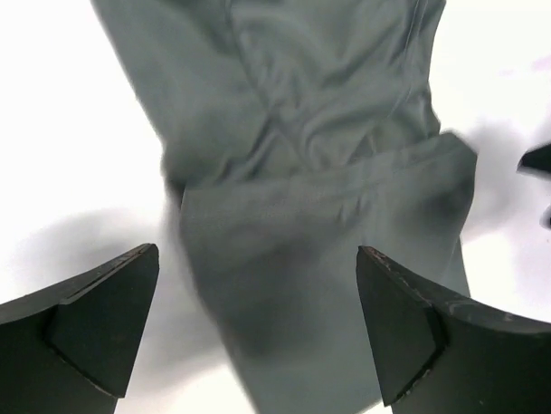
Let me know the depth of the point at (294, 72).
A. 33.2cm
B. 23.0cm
B.
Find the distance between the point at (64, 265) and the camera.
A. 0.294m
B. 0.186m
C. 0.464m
B.
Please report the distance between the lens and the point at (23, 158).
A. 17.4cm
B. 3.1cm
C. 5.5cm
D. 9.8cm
A.
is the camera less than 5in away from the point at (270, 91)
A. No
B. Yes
A.
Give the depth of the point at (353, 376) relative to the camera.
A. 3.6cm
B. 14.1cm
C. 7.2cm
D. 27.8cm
D.
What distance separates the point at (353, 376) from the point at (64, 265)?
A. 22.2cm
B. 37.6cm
A.
